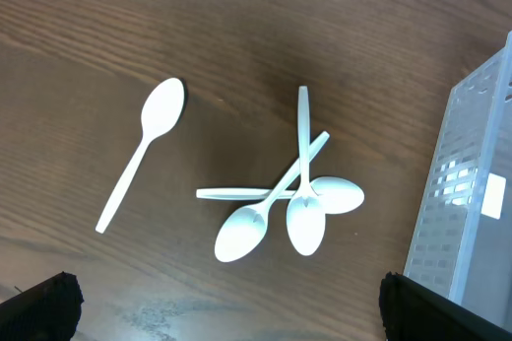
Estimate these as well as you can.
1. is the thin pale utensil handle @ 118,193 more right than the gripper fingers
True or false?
false
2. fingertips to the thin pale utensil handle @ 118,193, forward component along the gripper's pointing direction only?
20.6 centimeters
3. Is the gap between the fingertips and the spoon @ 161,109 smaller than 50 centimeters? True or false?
true
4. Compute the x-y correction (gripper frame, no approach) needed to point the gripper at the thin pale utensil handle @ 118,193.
left: 10.7 centimeters, down: 8.1 centimeters
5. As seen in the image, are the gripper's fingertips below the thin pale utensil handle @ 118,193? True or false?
true
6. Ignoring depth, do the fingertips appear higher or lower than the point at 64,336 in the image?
higher
